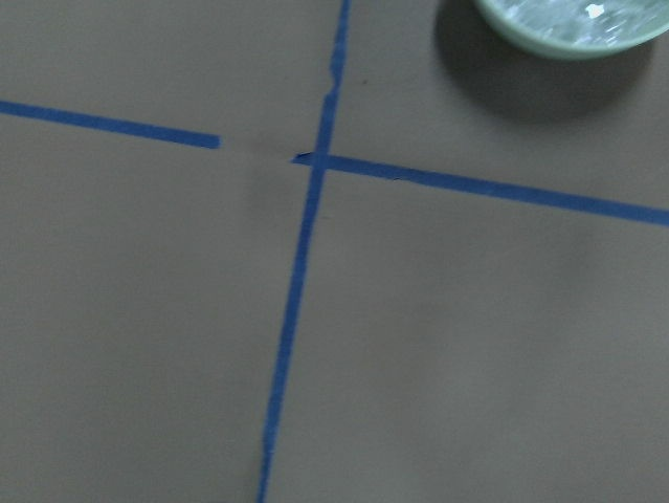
quick q: point <205, 241> under 30 in from the cam?
yes
Estimate the true distance between point <275, 50> and point <205, 241>. (in inches)
5.6 in
Compute the depth of point <275, 50> in camera coordinates. (in inches)
13.4 in
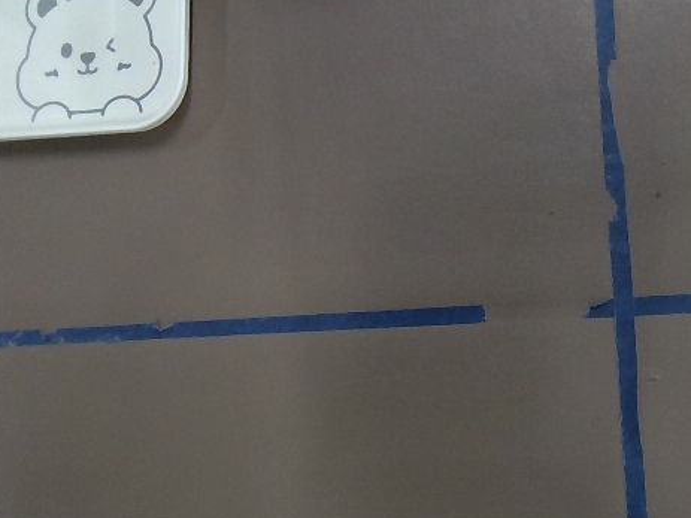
quick q: point <351, 250> under 20 in from the cam?
yes
Estimate the true distance between point <630, 172> and point <255, 120>. (in inches)
8.5 in
Compute the depth of point <360, 426> in camera coordinates. (in inches)
15.2 in
